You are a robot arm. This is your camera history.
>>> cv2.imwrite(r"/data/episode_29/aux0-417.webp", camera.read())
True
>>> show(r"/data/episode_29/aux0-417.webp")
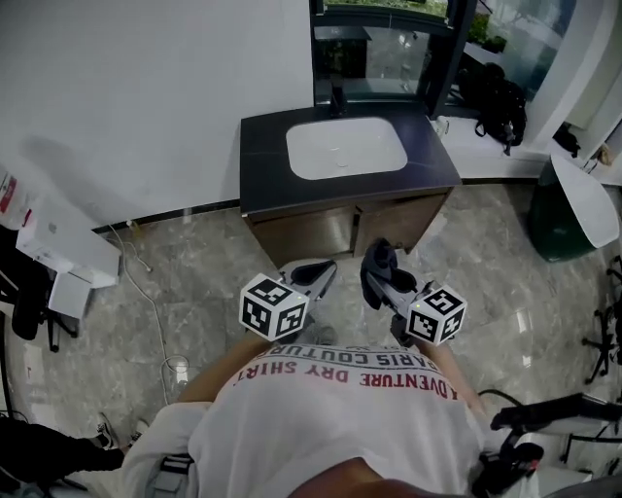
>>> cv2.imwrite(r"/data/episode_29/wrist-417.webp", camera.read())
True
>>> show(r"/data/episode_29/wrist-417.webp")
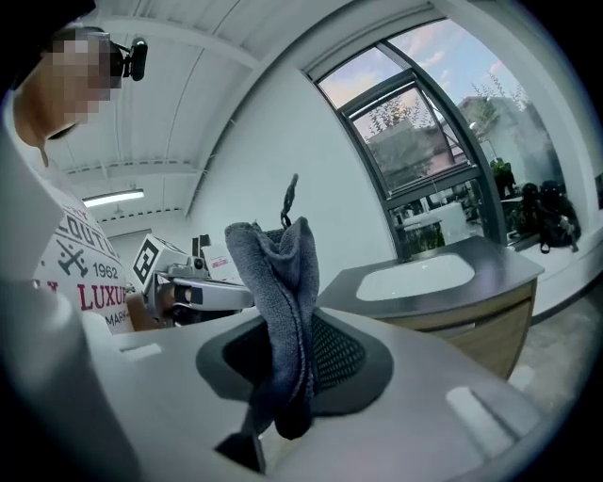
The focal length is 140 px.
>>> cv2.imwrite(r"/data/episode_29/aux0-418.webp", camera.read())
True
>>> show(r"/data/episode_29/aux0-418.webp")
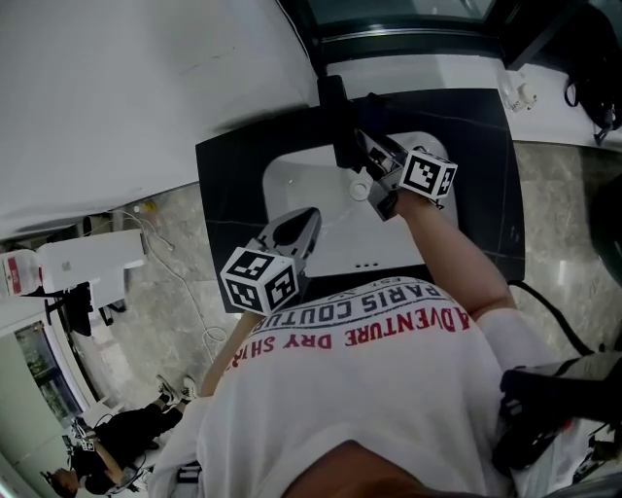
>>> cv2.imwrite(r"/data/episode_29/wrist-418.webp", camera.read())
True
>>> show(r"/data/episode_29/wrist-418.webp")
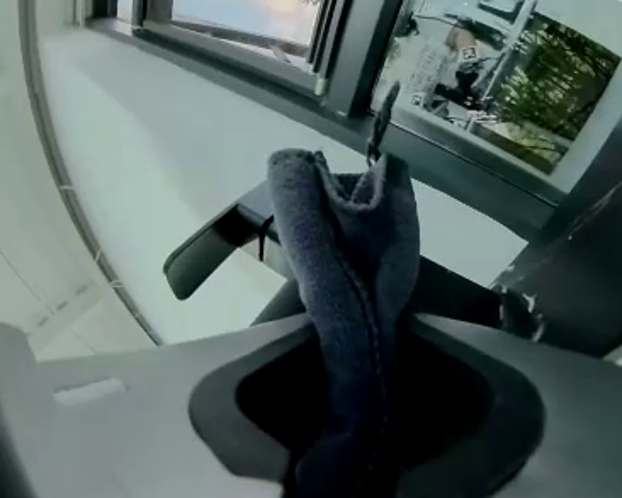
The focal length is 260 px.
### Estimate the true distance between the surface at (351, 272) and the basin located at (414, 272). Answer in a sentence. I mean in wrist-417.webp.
Going straight from the surface at (351, 272) to the basin located at (414, 272) covers 36.9 centimetres.

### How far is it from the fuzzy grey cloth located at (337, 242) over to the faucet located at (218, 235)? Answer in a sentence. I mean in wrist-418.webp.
A straight line from the fuzzy grey cloth located at (337, 242) to the faucet located at (218, 235) would be 9.1 centimetres long.

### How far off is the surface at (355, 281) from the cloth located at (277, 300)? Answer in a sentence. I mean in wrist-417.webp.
As the crow flies, the cloth located at (277, 300) to the surface at (355, 281) is 68.8 centimetres.

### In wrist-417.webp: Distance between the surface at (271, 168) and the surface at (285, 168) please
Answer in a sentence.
As the crow flies, the surface at (271, 168) to the surface at (285, 168) is 17.8 centimetres.

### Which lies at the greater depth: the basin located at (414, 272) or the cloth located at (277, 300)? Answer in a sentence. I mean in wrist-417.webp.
Of the basin located at (414, 272) and the cloth located at (277, 300), the more distant from the viewpoint is the basin.

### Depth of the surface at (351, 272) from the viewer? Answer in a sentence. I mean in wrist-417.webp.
The distance between the lens and the surface at (351, 272) is 82.5 centimetres.

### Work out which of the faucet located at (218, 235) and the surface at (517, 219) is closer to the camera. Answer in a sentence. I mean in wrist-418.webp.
Measured from the camera, the closer of the faucet located at (218, 235) and the surface at (517, 219) is the faucet located at (218, 235).

